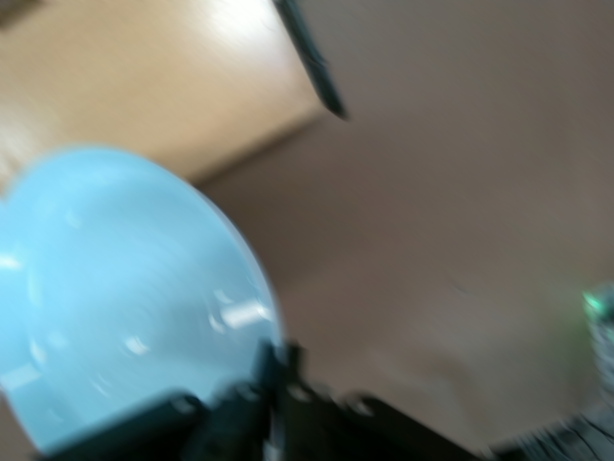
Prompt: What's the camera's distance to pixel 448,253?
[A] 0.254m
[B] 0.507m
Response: B

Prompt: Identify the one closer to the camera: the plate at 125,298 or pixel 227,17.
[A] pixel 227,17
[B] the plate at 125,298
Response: B

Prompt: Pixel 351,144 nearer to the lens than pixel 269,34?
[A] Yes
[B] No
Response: B

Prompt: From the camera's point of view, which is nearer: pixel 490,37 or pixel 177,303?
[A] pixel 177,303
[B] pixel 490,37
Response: A

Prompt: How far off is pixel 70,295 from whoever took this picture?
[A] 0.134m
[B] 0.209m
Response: B

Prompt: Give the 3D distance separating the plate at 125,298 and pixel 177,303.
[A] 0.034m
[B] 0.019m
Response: A

